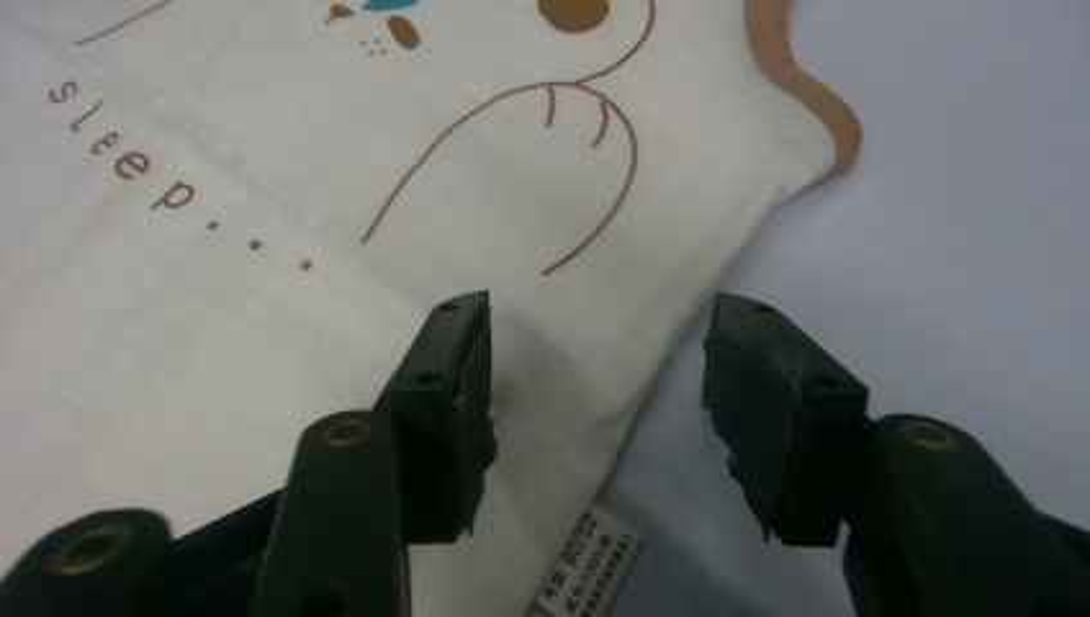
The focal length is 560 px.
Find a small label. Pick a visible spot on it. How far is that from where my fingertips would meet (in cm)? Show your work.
Where the fingertips would meet: pixel (588, 340), depth ≈ 11.2 cm
Small label: pixel (589, 566), depth ≈ 9.7 cm
Forward = object depth − fingertip depth = 9.7 − 11.2 = -1.5 cm
Right of the fingertips ≈ -0.1 cm
Down from the fingertips ≈ 3.8 cm
Distance = √(forward² + right² + down²) = √((-1.5)² + (-0.1)² + 3.8²) = 4.1 cm
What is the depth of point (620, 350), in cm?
11.3
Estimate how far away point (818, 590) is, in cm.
9.4
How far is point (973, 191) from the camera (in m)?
0.13
